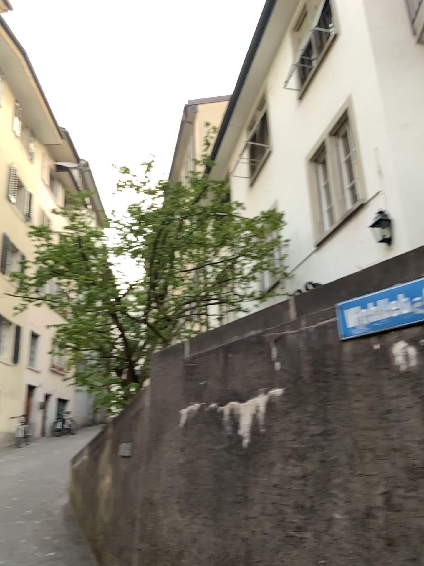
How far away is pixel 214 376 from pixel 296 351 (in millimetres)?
847

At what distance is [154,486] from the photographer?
3.81 metres

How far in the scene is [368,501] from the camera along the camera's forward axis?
2.22 m

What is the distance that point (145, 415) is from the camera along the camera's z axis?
4227mm

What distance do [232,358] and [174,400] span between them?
801 millimetres

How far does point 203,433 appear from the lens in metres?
3.42

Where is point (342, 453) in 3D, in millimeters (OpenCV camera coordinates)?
(656, 869, 2404)

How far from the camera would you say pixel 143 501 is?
3906mm

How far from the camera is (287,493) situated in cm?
263

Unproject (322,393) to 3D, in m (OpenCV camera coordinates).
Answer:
(0.60, 0.62, 2.61)

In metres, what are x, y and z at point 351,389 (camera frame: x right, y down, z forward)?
(0.72, 0.56, 2.45)

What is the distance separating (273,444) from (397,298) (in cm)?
114

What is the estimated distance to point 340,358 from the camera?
2.56 metres

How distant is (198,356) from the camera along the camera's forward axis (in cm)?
370

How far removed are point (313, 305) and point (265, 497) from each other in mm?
1154

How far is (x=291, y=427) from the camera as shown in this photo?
2.73m
